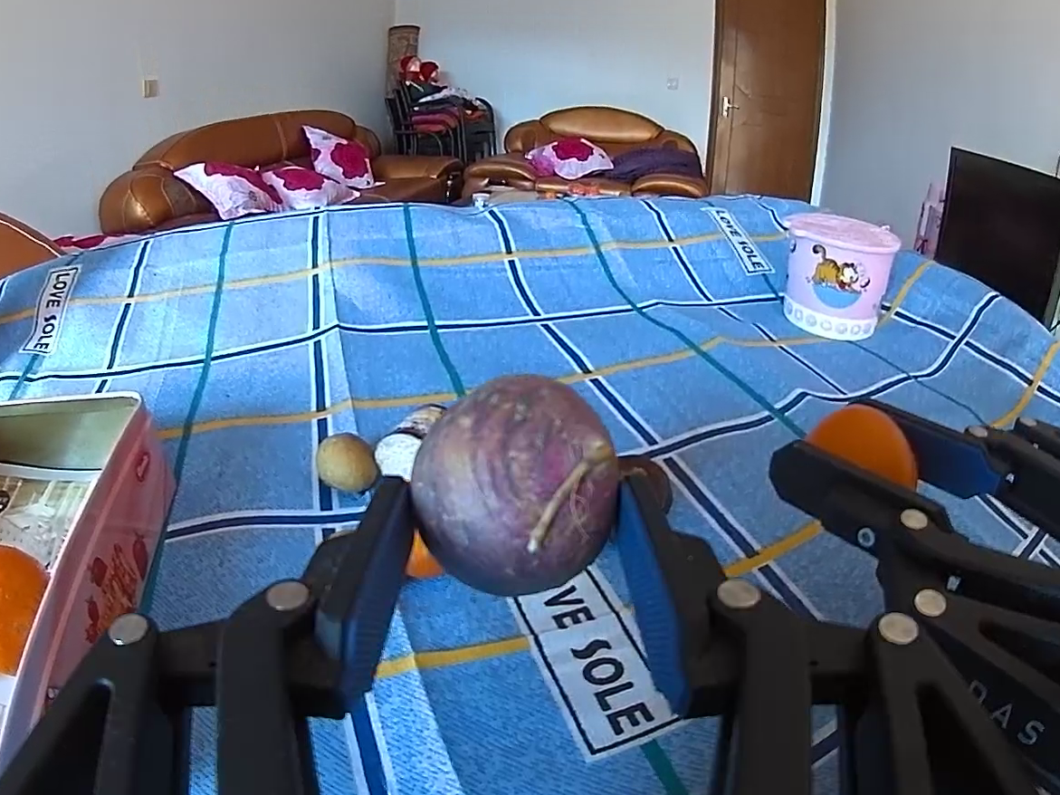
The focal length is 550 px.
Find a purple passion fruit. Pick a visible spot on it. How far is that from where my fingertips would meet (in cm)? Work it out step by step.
Where the fingertips would meet: at (512, 493), depth ≈ 13.1 cm
Purple passion fruit: at (514, 495), depth ≈ 10.0 cm
Forward = object depth − fingertip depth = 10.0 − 13.1 = -3.1 cm
Right of the fingertips ≈ 0.0 cm
Down from the fingertips ≈ -0.8 cm
Total distance = √(forward² + right² + down²) = √((-3.1)² + 0.0² + (-0.8)²) = 3.2 cm
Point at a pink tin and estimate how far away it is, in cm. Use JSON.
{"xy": [85, 544], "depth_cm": 13.4}
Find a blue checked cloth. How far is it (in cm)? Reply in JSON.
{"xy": [438, 309], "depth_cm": 38.2}
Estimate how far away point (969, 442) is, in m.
0.12
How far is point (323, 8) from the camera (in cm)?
316.6
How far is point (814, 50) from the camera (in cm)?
338.4
